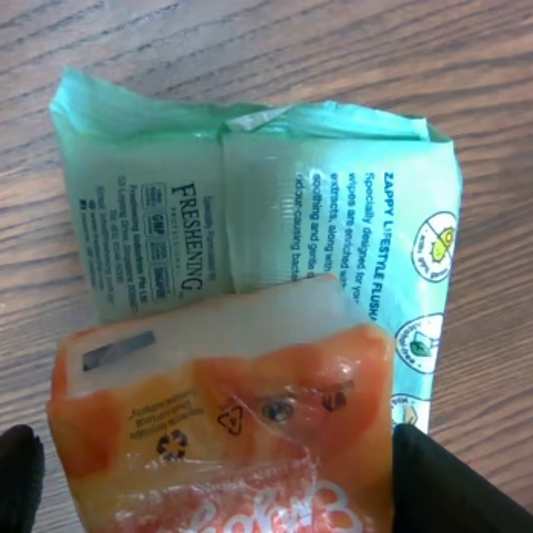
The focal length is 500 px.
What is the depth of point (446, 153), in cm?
8.4
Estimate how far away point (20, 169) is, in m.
0.18
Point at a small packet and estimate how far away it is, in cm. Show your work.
Pixel: (219, 412)
Opposite edges: (49, 414), (389, 414)
Size in the image = 389 - 49 = 340 px
Real size ≈ 5.1 cm
Distance = focal length × real size / size in the image = 500 × 5.1 / 340 = 7.5 cm
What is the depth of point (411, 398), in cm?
9.5
